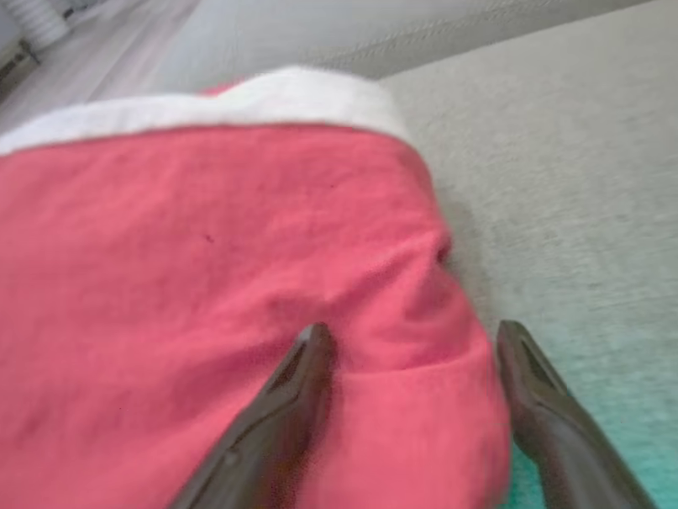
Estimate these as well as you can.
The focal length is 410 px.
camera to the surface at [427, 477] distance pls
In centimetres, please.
6.9 centimetres
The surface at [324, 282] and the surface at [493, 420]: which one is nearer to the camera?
the surface at [493, 420]
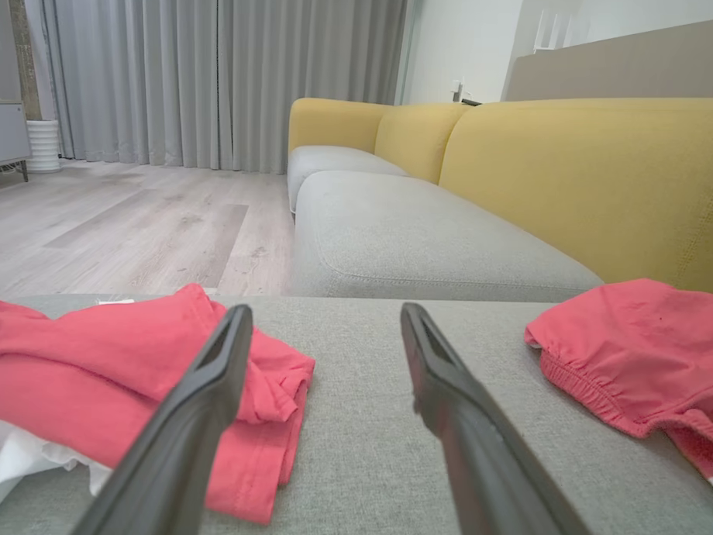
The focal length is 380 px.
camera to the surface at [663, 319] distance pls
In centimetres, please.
33.2 centimetres
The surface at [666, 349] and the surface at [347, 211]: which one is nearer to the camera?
the surface at [666, 349]
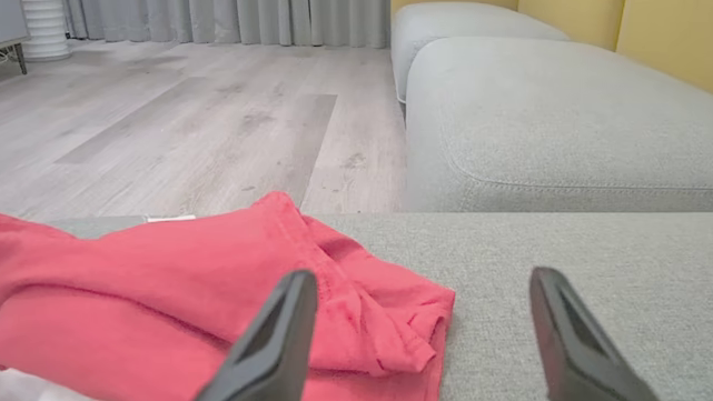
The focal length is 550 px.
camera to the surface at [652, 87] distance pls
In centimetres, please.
92.3 centimetres
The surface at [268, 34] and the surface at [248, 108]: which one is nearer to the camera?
the surface at [248, 108]
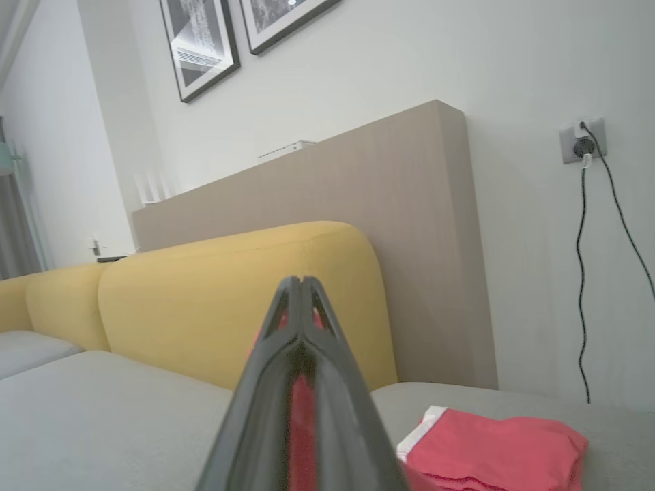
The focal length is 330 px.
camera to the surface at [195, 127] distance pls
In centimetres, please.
157.6 centimetres
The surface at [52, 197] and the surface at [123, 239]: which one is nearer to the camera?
the surface at [123, 239]
